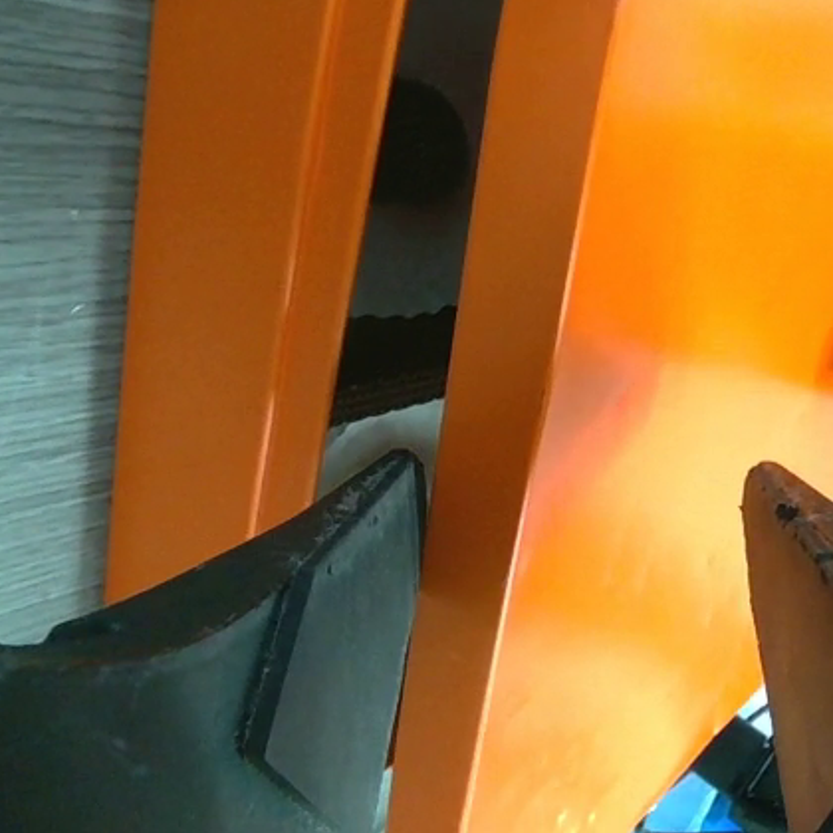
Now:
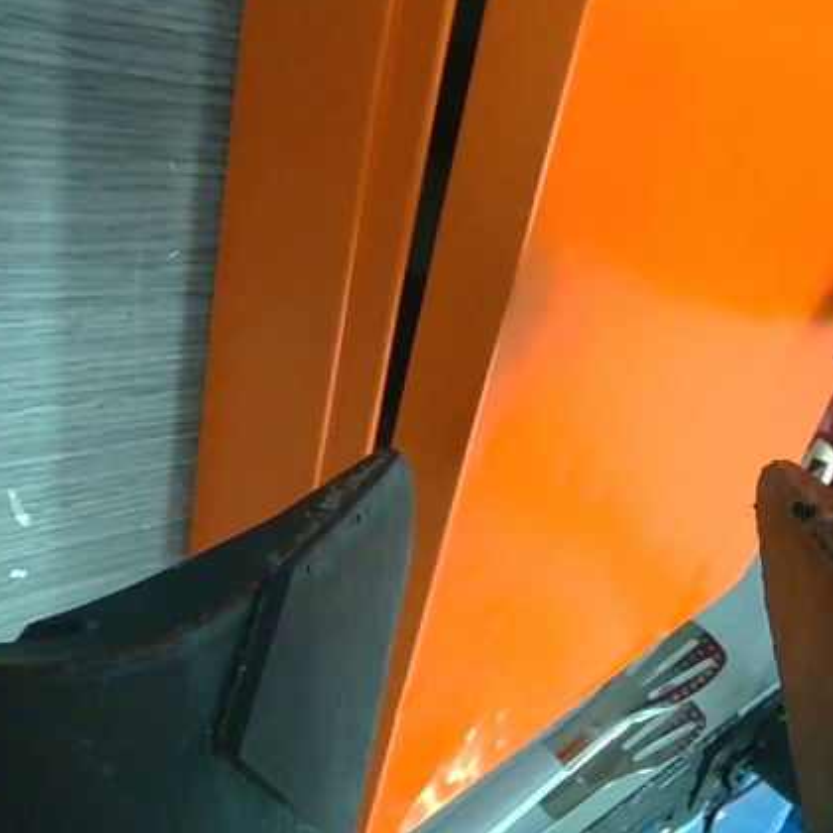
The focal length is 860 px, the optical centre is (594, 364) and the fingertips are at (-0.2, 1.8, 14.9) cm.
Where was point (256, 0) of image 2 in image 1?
[166, 34]
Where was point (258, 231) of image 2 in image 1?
[175, 284]
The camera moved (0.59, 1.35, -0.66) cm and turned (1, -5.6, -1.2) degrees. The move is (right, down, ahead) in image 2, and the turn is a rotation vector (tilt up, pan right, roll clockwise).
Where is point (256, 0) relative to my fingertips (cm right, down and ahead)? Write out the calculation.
In image 1: (166, 34)
Lens distortion: small
Corrected for the turn = (166, 34) rotated by (-1, 5.6, 1.2) degrees = (275, 57)
Disparity in y = 57 − 0 = 57 px
Pixels from centre = 57 − 364 = -307 px
Depth = (focal length × move down − pixels from centre × move ahead) ÷ disparity = (860 × 1.35 − (-307) × (-0.66)) ÷ 57 = (1161 − 202.62) ÷ 57 = 958.38 ÷ 57 = 16.8 cm
Right of the camera = (x − centre x) × depth ÷ focal length = (256 − 594) × 16.8 ÷ 860 = -6.6 cm
Down from the camera = (y − centre y) × depth ÷ focal length = (0 − 364) × 16.8 ÷ 860 = -7.1 cm
From the fingertips = (right, down, depth) − fingertips = (-6.6, -7.1, 16.8) − (-0.2, 1.8, 14.9) = (-6.4, -8.9, 1.9) cm
Would the fingertips close on that exact spot? no
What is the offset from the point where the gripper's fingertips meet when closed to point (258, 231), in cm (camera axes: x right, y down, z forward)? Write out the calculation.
In image 1: (175, 284)
Lens distortion: small
Corrected for the turn = (175, 284) rotated by (-1, 5.6, 1.2) degrees = (277, 295)
Disparity in y = 295 − 231 = 64 px
Pixels from centre = 295 − 364 = -69 px
Depth = (focal length × move down − pixels from centre × move ahead) ÷ disparity = (860 × 1.35 − (-69) × (-0.66)) ÷ 64 = (1161 − 45.54) ÷ 64 = 1115.46 ÷ 64 = 17.4 cm
Right of the camera = (x − centre x) × depth ÷ focal length = (258 − 594) × 17.4 ÷ 860 = -6.8 cm
Down from the camera = (y − centre y) × depth ÷ focal length = (231 − 364) × 17.4 ÷ 860 = -2.7 cm
From the fingertips = (right, down, depth) − fingertips = (-6.8, -2.7, 17.4) − (-0.2, 1.8, 14.9) = (-6.6, -4.5, 2.5) cm
Would the fingertips close on that exact spot? no
